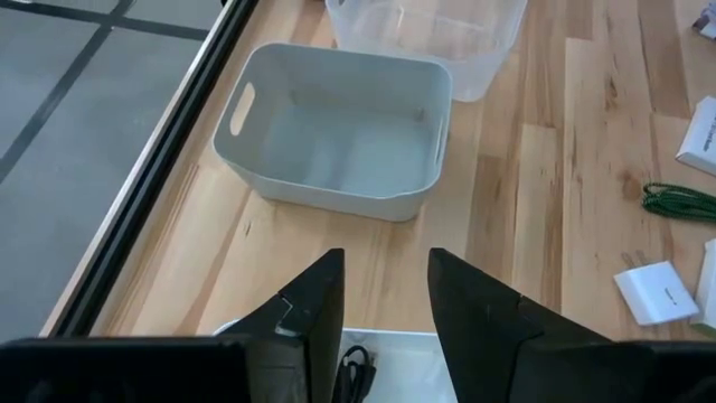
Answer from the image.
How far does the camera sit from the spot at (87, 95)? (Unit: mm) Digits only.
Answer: 1529
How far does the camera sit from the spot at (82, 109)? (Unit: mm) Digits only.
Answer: 1502
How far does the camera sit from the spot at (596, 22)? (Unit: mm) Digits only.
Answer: 454
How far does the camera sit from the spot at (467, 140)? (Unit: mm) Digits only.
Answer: 390
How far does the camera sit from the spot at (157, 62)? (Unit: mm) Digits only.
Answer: 1588
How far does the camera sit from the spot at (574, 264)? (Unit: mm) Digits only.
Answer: 331
